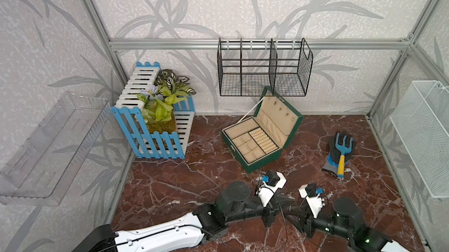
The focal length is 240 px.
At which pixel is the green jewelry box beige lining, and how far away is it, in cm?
(254, 141), 105.2 cm
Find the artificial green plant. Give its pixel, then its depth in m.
(157, 101), 0.899 m
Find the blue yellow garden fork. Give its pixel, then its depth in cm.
(343, 148), 107.4 cm
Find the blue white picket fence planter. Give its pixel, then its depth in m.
(128, 111), 0.864 m
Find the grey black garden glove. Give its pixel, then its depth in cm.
(330, 167), 103.0 cm
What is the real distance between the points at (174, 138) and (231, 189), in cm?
47.8
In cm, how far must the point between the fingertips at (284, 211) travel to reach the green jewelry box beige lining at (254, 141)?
36.6
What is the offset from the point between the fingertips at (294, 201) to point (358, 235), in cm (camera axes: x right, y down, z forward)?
15.8, 7.3, -5.2
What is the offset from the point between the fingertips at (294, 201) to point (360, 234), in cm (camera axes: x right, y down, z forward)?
16.6, 7.3, -4.5
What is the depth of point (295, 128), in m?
0.970
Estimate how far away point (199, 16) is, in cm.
90.4
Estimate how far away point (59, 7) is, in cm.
73.8
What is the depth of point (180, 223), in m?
0.536
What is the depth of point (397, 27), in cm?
93.7
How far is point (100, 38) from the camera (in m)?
0.914
